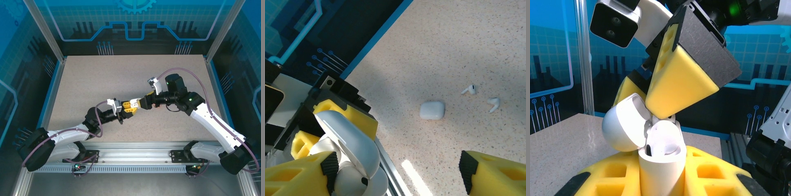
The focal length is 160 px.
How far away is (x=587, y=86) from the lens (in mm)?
833

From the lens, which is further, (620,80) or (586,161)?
(620,80)

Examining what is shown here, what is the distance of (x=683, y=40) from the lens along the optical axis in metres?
0.087

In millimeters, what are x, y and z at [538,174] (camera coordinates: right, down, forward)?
(-324, 203, 416)

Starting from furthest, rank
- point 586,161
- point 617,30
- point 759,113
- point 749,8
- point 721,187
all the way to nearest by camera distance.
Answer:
point 759,113, point 586,161, point 749,8, point 617,30, point 721,187

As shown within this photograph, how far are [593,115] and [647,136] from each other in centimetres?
88.9

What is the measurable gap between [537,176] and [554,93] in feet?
1.258

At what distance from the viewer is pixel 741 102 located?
2.114 feet

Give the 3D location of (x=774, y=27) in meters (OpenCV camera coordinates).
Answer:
(0.404, -0.248, 0.556)

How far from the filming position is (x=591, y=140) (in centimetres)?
58.7

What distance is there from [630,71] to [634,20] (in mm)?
635

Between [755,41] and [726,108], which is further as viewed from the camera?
[726,108]

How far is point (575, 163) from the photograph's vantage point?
46.1 centimetres

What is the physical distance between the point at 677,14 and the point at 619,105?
7.6cm

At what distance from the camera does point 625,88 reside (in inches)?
6.78

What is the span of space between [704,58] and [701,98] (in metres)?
0.023

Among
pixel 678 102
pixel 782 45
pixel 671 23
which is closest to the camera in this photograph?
pixel 678 102

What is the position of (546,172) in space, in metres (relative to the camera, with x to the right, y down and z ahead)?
(-0.308, 0.201, 0.425)

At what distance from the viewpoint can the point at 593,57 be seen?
80.3cm

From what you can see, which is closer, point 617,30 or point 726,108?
point 617,30

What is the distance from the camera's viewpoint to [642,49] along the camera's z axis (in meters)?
0.719

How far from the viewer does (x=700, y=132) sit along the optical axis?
0.709 m

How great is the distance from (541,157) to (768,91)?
2.679 feet
